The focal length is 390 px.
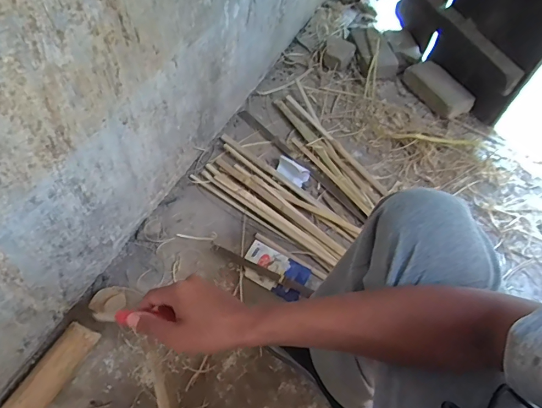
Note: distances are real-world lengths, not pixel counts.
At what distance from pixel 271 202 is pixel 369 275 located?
0.51 m

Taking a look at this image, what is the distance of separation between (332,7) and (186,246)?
108.8cm

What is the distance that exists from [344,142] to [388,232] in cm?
69.4

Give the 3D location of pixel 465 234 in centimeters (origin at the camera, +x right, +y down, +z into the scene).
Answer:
(21.0, 3.3, 43.2)

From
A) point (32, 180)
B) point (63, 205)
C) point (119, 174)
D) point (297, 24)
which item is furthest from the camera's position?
point (297, 24)

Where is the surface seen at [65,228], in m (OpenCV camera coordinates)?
(-0.365, 0.043, 0.687)

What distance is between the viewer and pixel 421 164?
105.9cm

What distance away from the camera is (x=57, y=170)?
611 millimetres

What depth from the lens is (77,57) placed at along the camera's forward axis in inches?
21.58

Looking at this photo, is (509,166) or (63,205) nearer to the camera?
(63,205)

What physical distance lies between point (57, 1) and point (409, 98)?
1018 mm

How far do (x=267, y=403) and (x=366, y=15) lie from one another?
52.37 inches

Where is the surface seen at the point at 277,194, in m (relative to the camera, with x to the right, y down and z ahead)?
(0.016, -0.025, 0.969)

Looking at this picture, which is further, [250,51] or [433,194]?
[250,51]

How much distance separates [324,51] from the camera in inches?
49.64

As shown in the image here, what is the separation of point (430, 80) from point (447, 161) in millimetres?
285

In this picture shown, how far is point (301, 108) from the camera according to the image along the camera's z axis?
1.14 metres

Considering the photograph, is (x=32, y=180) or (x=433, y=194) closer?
(x=433, y=194)

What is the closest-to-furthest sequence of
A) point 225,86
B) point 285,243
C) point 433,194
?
point 433,194 → point 285,243 → point 225,86

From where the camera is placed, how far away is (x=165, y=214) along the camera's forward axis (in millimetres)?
944

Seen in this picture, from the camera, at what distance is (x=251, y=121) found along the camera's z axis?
1.14 metres

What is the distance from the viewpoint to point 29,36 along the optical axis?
1.545 feet

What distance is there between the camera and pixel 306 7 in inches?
52.94
